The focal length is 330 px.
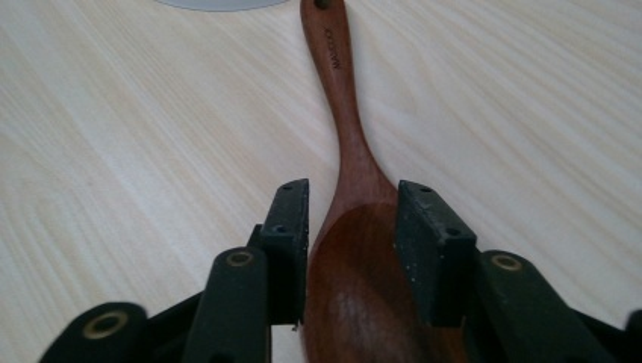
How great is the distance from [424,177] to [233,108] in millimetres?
103

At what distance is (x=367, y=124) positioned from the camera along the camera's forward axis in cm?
16.7

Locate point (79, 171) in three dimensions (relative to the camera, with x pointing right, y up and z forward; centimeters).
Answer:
(-12.3, 0.6, 16.7)

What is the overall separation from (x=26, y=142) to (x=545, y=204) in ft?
0.87

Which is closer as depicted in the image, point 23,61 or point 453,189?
point 453,189

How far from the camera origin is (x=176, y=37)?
18.4 cm

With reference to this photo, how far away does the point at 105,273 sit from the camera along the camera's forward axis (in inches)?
6.04

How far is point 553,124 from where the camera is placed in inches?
6.43

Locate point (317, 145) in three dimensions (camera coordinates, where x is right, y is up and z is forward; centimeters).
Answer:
(-0.1, 1.8, 16.5)

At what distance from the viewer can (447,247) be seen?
0.230 ft

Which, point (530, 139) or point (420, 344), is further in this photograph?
point (530, 139)

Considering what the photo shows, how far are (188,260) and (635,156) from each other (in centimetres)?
21.9

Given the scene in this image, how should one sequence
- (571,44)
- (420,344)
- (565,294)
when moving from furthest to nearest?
(571,44)
(565,294)
(420,344)

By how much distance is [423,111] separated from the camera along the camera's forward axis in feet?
0.55

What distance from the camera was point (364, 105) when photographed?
0.17m

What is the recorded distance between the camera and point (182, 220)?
15.8 cm

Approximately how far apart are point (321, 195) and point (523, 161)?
10.0 centimetres

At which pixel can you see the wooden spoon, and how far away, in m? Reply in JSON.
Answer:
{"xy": [356, 250], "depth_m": 0.126}
